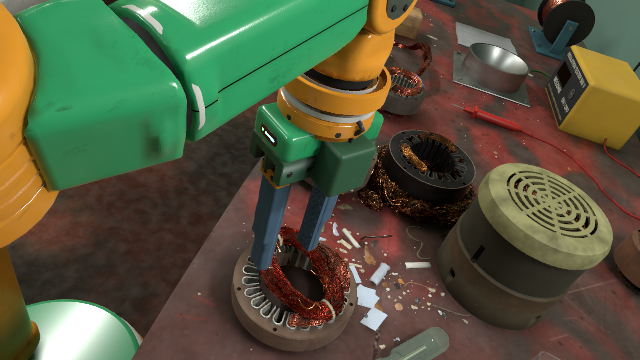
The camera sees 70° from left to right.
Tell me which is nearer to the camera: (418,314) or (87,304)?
(418,314)

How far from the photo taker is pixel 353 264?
540mm

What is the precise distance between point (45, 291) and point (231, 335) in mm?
1013

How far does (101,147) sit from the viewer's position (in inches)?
5.87

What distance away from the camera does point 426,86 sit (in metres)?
0.937

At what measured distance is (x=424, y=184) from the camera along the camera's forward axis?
592 mm

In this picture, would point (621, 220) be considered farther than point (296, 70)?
Yes

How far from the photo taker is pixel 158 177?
1.610m

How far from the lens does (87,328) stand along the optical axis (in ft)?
3.156

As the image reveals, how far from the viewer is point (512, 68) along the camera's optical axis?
104.3cm

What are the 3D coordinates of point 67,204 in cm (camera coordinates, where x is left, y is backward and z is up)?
(79.5, -143.3, -7.7)

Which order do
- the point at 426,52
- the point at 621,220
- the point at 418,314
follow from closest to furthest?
the point at 418,314, the point at 621,220, the point at 426,52

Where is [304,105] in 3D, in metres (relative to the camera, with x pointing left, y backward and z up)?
(0.009, -0.267, 0.044)

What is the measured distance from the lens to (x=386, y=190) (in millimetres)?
617

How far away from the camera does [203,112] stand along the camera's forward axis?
164 mm

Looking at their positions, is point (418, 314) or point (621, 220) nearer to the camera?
point (418, 314)

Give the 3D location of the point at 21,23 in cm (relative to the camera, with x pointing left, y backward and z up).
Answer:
(9.0, -13.7, 4.7)

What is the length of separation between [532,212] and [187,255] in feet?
3.731

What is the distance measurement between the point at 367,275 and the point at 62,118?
44.2 centimetres

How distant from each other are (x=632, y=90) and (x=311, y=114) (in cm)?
86.1

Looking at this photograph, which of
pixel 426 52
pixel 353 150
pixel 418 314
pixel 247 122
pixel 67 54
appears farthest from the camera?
pixel 247 122

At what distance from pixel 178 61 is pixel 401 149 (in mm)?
506

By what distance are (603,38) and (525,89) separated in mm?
537
